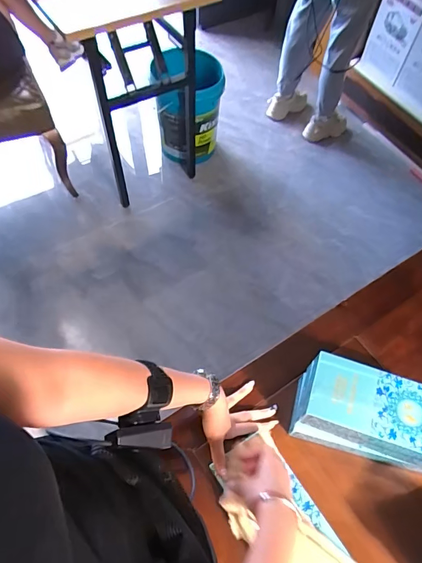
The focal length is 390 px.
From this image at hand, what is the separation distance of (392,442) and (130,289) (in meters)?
1.263

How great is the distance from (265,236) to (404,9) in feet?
3.331

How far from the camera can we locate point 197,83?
4.927 feet

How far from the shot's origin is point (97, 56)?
4.133ft

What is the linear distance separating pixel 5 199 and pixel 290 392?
79.71 inches

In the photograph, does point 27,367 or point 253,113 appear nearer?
point 27,367

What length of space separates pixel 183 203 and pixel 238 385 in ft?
4.005

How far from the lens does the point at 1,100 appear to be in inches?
54.90

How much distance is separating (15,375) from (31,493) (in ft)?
0.331

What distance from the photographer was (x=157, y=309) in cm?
155.7

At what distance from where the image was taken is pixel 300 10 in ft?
5.127

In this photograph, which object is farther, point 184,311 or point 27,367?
point 184,311

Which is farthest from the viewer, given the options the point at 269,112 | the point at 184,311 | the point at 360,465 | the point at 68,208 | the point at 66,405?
the point at 269,112

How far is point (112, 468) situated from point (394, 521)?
426 millimetres

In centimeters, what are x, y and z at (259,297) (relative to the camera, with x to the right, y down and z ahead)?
(19.9, 7.8, 154.3)

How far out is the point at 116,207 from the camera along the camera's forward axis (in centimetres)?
172.5

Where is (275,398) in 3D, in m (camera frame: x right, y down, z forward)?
(0.107, 0.196, 0.611)

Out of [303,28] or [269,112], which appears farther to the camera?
[269,112]

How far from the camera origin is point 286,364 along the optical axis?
644 millimetres

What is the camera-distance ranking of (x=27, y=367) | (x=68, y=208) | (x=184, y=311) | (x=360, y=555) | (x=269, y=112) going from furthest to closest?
(x=269, y=112) > (x=68, y=208) > (x=184, y=311) > (x=360, y=555) > (x=27, y=367)

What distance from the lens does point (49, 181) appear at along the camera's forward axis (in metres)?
2.117

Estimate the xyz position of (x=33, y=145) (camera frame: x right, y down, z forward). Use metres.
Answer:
(-0.823, -0.620, 1.943)

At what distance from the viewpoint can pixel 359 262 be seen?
1.603m
